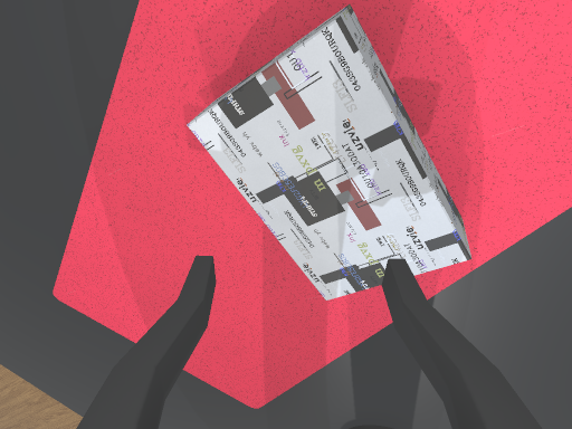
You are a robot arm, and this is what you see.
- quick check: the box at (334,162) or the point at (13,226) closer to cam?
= box at (334,162)
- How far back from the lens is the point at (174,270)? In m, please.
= 0.311
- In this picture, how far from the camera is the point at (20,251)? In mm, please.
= 349
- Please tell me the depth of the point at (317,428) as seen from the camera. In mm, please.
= 409
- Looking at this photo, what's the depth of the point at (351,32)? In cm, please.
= 14.8
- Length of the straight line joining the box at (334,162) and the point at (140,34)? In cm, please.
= 12.7
